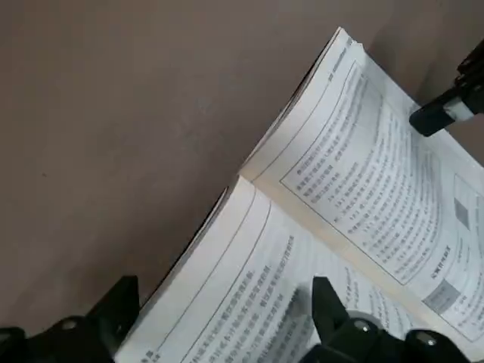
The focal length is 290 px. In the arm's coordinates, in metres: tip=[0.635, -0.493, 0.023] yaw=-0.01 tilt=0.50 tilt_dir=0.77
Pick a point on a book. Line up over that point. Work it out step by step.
Book: at (364, 203)
Going straight down, the gripper lands at: (227, 280)
Offset right in the picture ~ 0.091 m
Offset up in the picture ~ 0.046 m
Picture right, in the arm's axes = (cos(yaw), sin(yaw)) = (cos(-0.01), sin(-0.01)) = (1.000, -0.010)
Picture up, in the arm's axes = (-sin(yaw), cos(yaw)) = (0.010, 1.000)
Move = offset right * picture right + offset up * picture up = 0.091 * (1.000, -0.010) + 0.046 * (0.010, 1.000) = (0.091, 0.045) m
Goal = tip + move = (0.635, -0.493) + (0.091, 0.045) = (0.726, -0.448) m
Length of the move = sqrt(0.091**2 + 0.045**2) = 0.102 m
Lined up before the move (within 0.02 m)? 0.102 >= 0.02, so no
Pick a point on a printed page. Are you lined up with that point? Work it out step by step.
Printed page: at (390, 194)
Going straight down, the gripper lands at: (227, 280)
Offset right in the picture ~ 0.112 m
Offset up in the picture ~ 0.053 m
Picture right, in the arm's axes = (cos(yaw), sin(yaw)) = (cos(-0.01), sin(-0.01)) = (1.000, -0.010)
Picture up, in the arm's axes = (-sin(yaw), cos(yaw)) = (0.010, 1.000)
Move = offset right * picture right + offset up * picture up = 0.112 * (1.000, -0.010) + 0.053 * (0.010, 1.000) = (0.113, 0.052) m
Goal = tip + move = (0.635, -0.493) + (0.113, 0.052) = (0.748, -0.441) m
Length of the move = sqrt(0.113**2 + 0.052**2) = 0.124 m
Lined up (within 0.02 m)? 0.124 >= 0.02, so no
